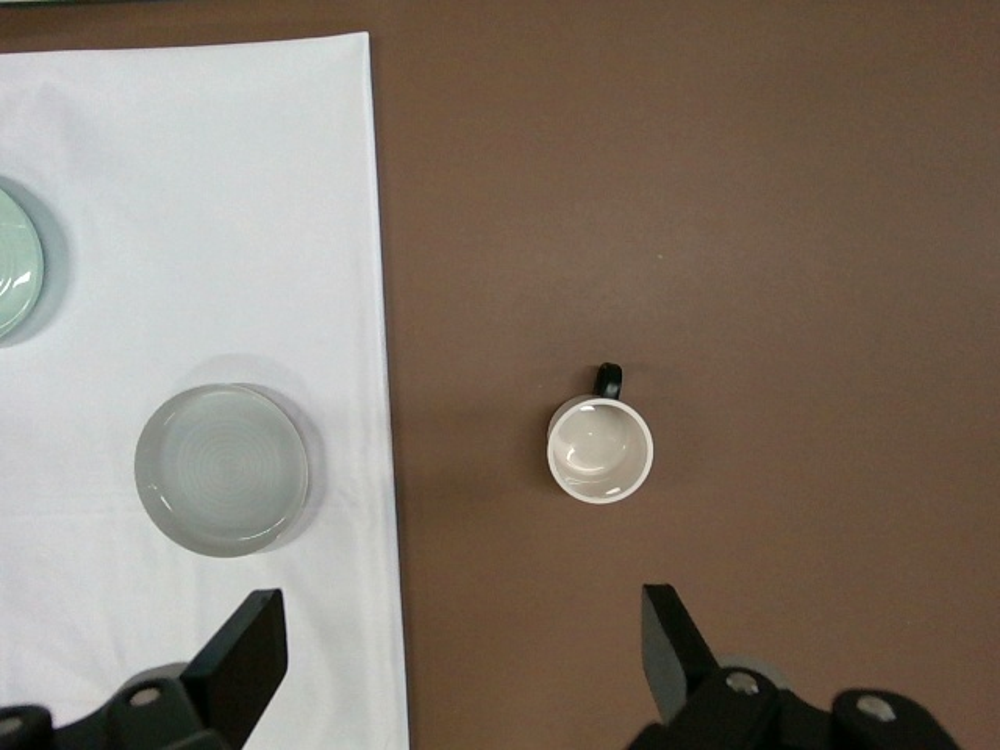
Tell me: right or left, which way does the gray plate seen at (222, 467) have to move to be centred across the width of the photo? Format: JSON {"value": "right"}
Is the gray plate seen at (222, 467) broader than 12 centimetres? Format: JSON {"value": true}
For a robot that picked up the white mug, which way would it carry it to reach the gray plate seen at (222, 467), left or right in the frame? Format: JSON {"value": "left"}
